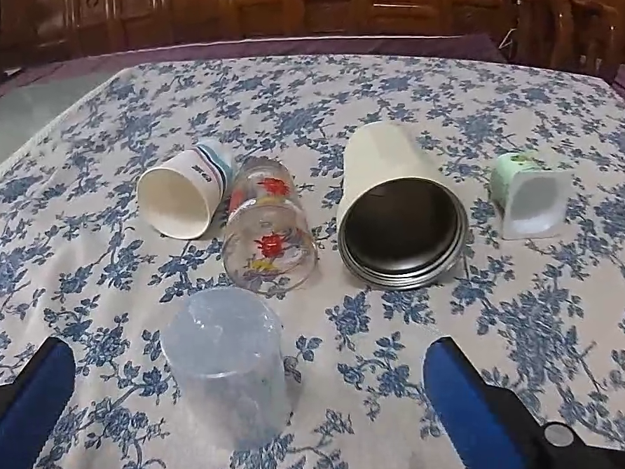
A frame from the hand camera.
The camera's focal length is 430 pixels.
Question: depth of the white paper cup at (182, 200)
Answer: approximately 364 mm

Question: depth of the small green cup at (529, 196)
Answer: approximately 297 mm

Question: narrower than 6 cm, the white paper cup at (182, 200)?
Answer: nope

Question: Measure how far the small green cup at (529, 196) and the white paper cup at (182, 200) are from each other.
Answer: approximately 292 mm

